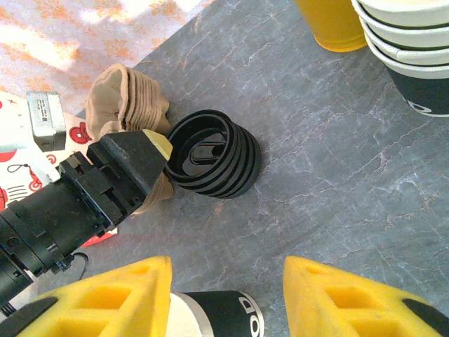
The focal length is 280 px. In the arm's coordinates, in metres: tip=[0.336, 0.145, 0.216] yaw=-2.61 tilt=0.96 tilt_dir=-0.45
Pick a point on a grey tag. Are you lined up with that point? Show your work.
Grey tag: pixel (43, 112)
Where the gripper would land if lowered vertically: (367, 256)
Gap right in the image ≈ -0.182 m
Gap up in the image ≈ 0.114 m
Image right, in the arm's axes = (cos(yaw), sin(yaw)) = (cos(-2.61), sin(-2.61)) = (-0.862, -0.507)
Image up, in the arm's axes = (-sin(yaw), cos(yaw)) = (0.507, -0.862)
Move = gap right × image right + gap up × image up = -0.182 × (-0.862, -0.507) + 0.114 × (0.507, -0.862) = (0.215, -0.006) m
Target = tip + move = (0.336, 0.145) + (0.215, -0.006) = (0.551, 0.139) m
Length of the move = √(0.215² + (-0.006)²) = 0.215 m
Lined up (within 0.02 m)? 0.215 ≥ 0.02, so no
